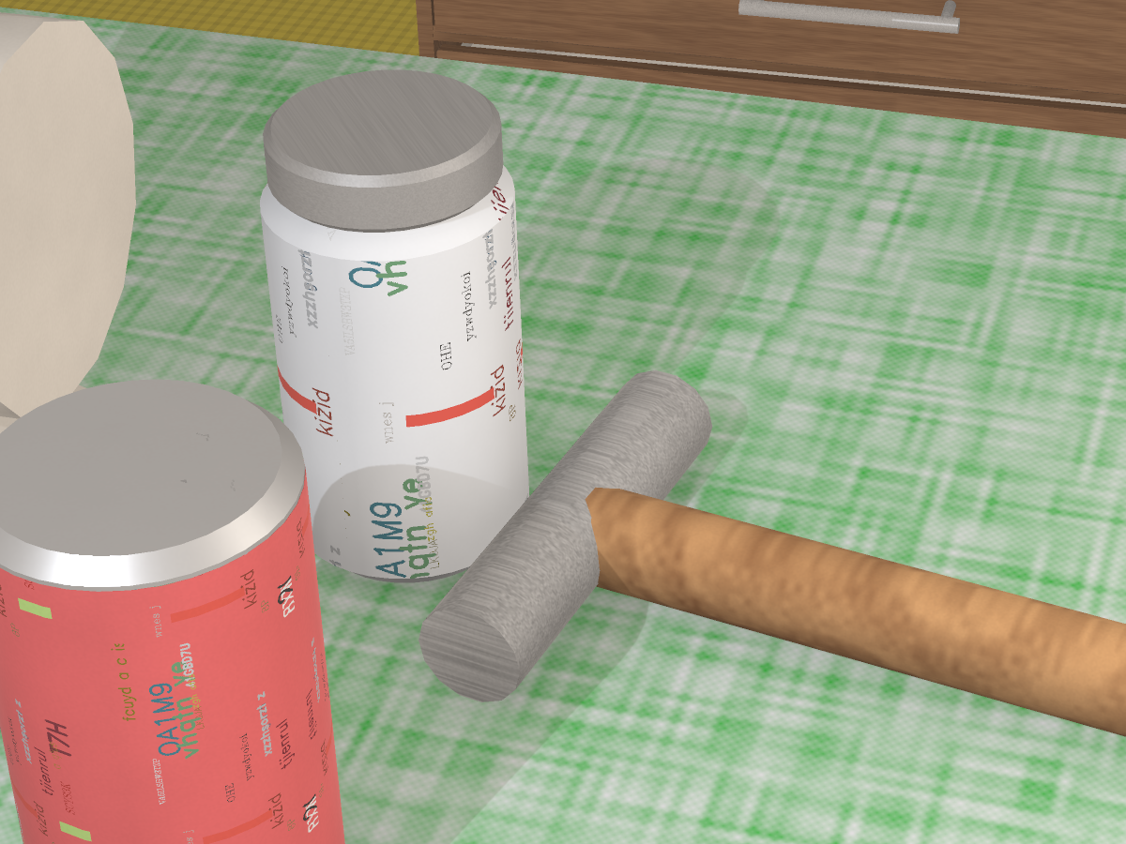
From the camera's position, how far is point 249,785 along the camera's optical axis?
1.731ft

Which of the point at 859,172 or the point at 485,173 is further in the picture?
the point at 859,172

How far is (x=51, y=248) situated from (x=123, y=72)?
32.6 cm

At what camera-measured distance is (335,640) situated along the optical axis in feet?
2.179

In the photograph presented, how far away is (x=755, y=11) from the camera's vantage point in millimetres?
1873

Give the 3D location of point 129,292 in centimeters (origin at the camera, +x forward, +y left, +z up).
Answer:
(80.1, 12.8, 3.8)

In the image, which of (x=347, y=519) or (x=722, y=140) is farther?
(x=722, y=140)

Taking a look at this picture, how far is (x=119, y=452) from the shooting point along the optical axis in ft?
1.705

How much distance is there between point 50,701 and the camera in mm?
512

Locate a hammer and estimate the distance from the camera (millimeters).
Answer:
(746, 581), 646 millimeters

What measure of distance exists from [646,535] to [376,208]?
10.6cm

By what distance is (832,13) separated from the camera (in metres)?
1.860

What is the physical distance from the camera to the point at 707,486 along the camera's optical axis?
2.336 feet

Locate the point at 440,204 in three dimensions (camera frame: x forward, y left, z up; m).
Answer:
(0.620, 0.028, 0.050)

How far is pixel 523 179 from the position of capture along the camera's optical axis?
2.787 ft

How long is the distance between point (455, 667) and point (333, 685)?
0.103ft

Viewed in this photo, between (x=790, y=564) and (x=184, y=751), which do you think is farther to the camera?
(x=790, y=564)
